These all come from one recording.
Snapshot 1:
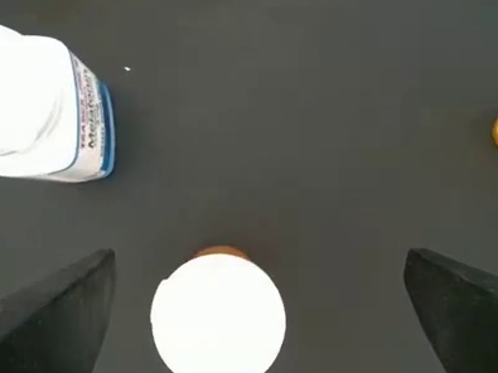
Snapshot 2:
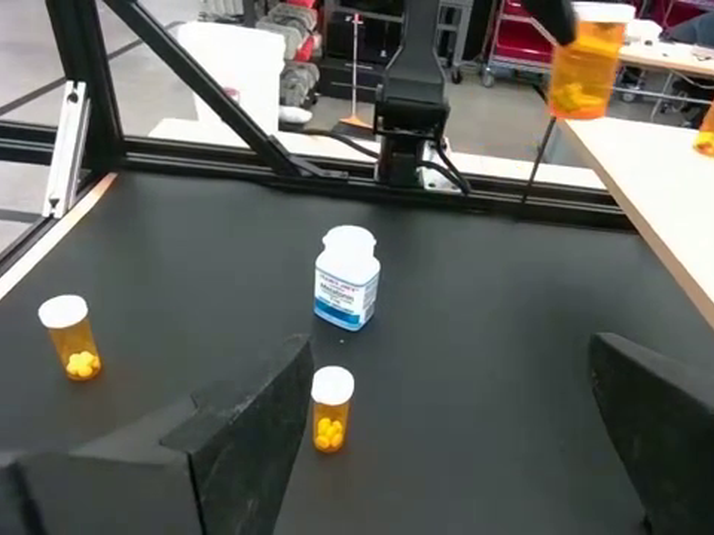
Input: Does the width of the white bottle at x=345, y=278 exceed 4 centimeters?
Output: Yep
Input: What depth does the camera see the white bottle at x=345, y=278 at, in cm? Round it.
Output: 40 centimeters
